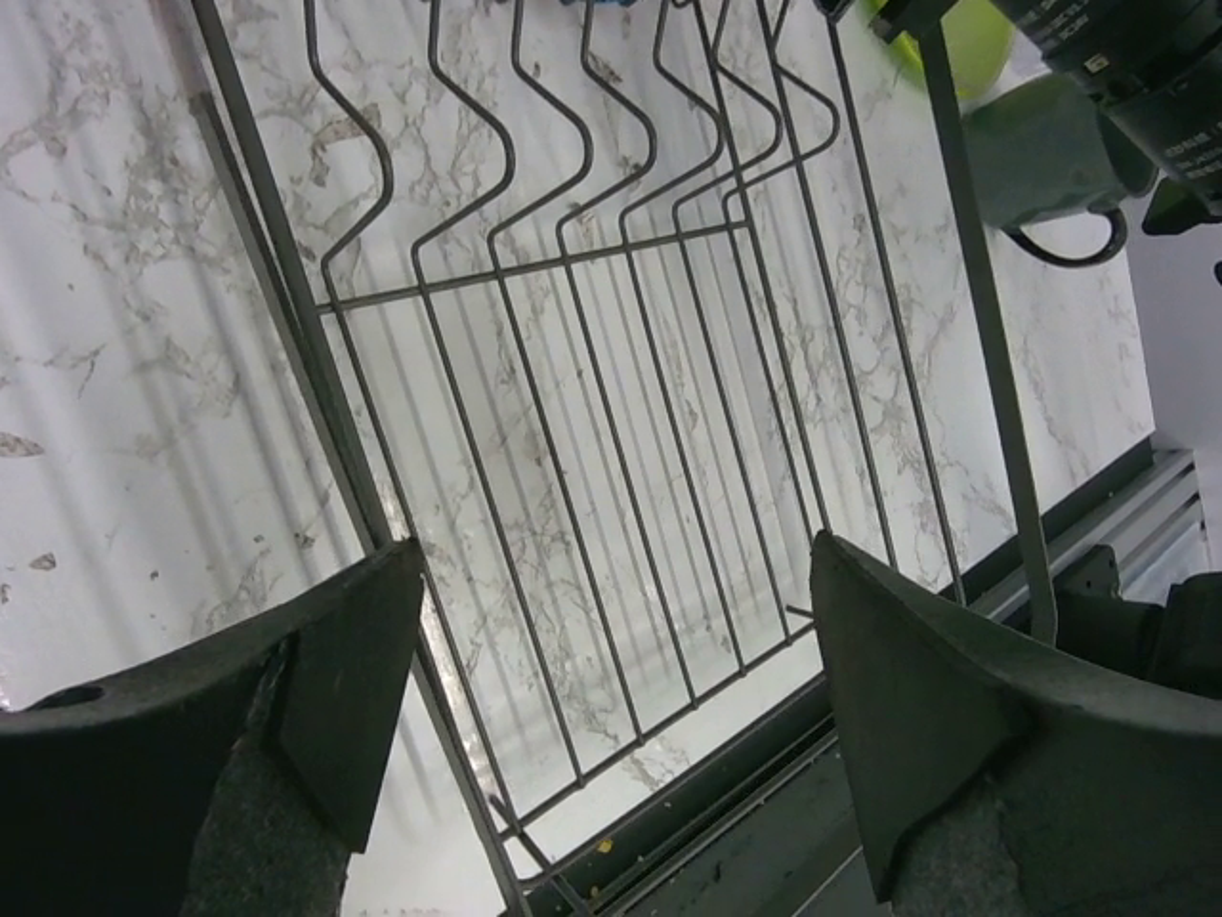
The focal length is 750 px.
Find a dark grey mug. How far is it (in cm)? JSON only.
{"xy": [1051, 161], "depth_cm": 43.9}
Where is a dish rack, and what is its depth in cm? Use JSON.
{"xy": [575, 396], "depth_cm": 31.5}
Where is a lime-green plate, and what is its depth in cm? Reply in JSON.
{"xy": [978, 29], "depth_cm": 48.3}
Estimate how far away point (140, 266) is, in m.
0.227
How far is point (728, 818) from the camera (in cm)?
35.4
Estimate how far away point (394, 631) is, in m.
0.130
